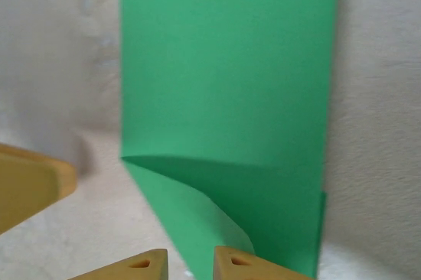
**How far must the end effector travel sideways and vertically to aim directly at the paper at (230,71)? Tell me briefly.**
1.4cm right and 4.8cm up, then it's aligned.

**What's the along-axis gap between the gripper tips and the paper at (230,71)? Tell me briefly.**
5.0cm along the approach axis.

